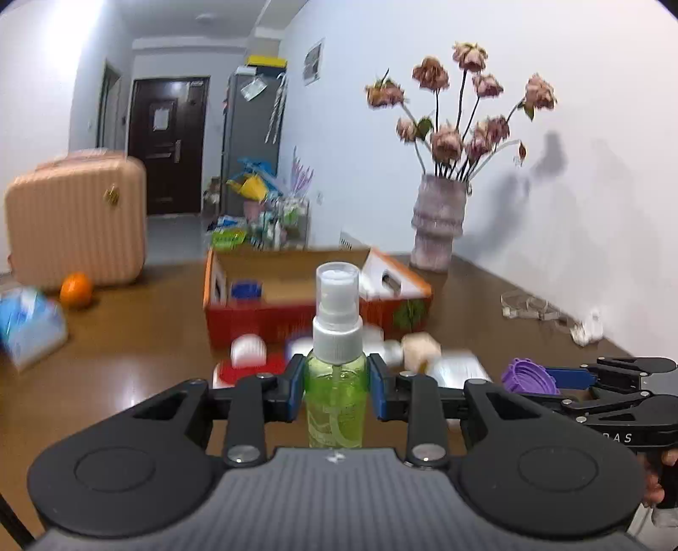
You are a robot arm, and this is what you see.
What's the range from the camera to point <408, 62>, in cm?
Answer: About 108.7 centimetres from the camera.
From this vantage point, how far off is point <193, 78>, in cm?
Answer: The camera is 357.4 centimetres from point <193, 78>.
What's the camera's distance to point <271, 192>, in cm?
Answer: Somewhere near 244.7 centimetres.
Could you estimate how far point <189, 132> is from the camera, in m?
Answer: It's about 3.927 metres away.
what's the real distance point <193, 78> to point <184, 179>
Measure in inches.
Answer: Around 62.0 inches.
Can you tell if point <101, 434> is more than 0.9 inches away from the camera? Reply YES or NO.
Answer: YES.
